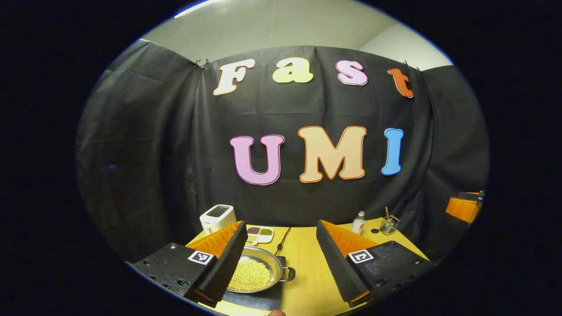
Seen from the camera, the spot at (264, 177) lies at a depth of 28.5 inches.
Looking at the spot at (261, 87) and the spot at (209, 239), what sits nearer the lens is the spot at (209, 239).
From the lens, the spot at (222, 214) is about 23.8 inches away.
In camera coordinates, the spot at (312, 209) has a depth of 27.7 inches.
The 3D distance between the spot at (261, 87) and the spot at (217, 152) comes to 19.4 inches.
Looking through the camera, the spot at (217, 152) is about 29.9 inches away.
